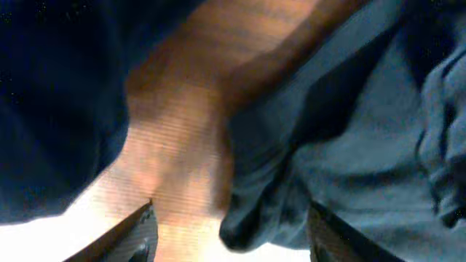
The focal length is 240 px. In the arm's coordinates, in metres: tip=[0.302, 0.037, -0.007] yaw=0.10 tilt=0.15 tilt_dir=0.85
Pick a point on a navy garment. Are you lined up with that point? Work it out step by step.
Navy garment: pixel (348, 142)
Spot straight below the gripper: (231, 214)
Error right in the picture ≈ 0.044 m
Error up in the picture ≈ 0.031 m
Picture right, in the arm's axes = (cos(yaw), sin(yaw)) = (cos(0.10), sin(0.10)) = (0.995, 0.100)
Picture up, in the arm's axes = (-sin(yaw), cos(yaw)) = (-0.100, 0.995)
Move = error right × picture right + error up × picture up = 0.044 × (0.995, 0.100) + 0.031 × (-0.100, 0.995) = (0.041, 0.035) m
New position = tip + move = (0.302, 0.037) + (0.041, 0.035) = (0.343, 0.072) m
Distance to move = √(0.041² + 0.035²) = 0.054 m
Lined up (within 0.02 m)? 0.054 ≥ 0.02, so no
